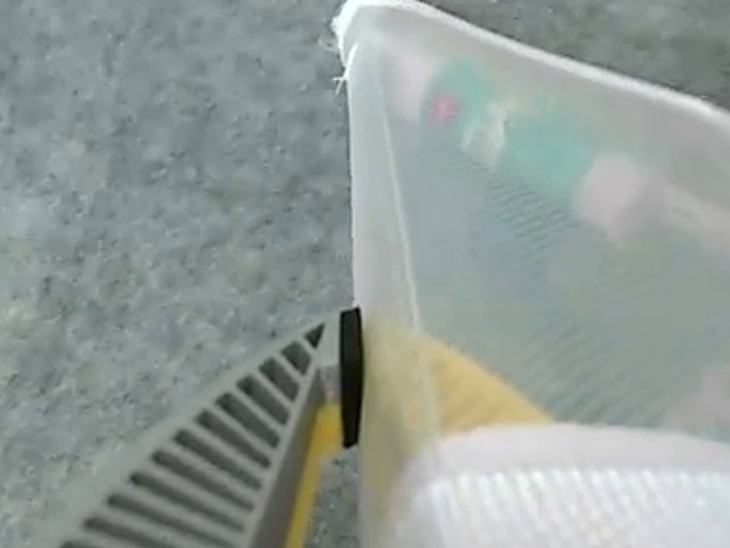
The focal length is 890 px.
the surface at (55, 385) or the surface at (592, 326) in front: surface at (592, 326)
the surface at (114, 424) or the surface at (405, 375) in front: surface at (405, 375)
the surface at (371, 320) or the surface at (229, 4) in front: surface at (371, 320)
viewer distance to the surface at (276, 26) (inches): 10.5
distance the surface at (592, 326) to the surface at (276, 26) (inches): 5.1
